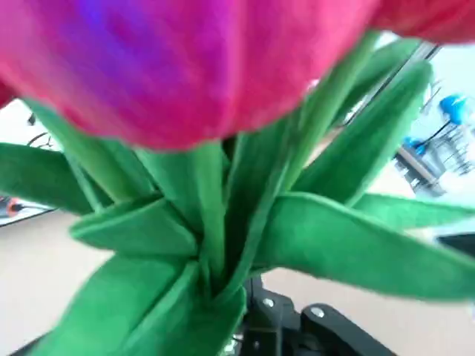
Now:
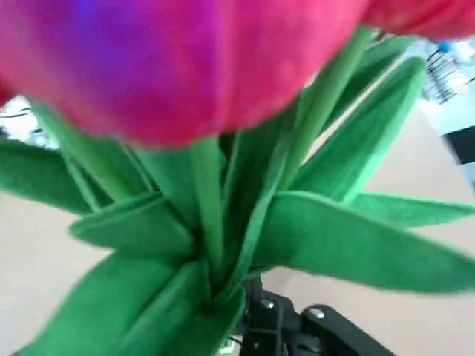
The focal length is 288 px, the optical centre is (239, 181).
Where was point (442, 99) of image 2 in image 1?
[462, 168]
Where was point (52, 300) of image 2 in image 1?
out of view
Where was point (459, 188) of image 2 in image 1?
[462, 308]
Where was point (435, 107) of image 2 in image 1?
[453, 177]
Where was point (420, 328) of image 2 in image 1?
out of view
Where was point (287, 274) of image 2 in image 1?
out of view
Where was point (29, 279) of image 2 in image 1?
out of view
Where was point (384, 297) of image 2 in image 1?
out of view
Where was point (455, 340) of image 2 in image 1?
out of view
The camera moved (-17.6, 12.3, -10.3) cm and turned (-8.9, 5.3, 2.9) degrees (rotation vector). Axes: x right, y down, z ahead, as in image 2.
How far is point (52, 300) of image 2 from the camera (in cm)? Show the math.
Match in image 1: out of view, so can't triangulate
Depth ≈ 59.1 cm
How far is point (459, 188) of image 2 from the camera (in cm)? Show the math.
Match in image 1: (462, 308)
Lens distortion: small
Without the rotation = (462, 308) rotated by (8.9, -5.3, -2.9) degrees = (417, 242)
Disparity in y = 242 - 188 = 54 px
Pixels from centre = 242 - 181 = 61 px
Depth = (focal length · move down - pixels from centre · move ahead) / disparity = (288 · 12.3 - 61 · (-10.3)) / 54 = (3542.4 - (-628.3)) / 54 = 4170.7 / 54 = 77.2 cm
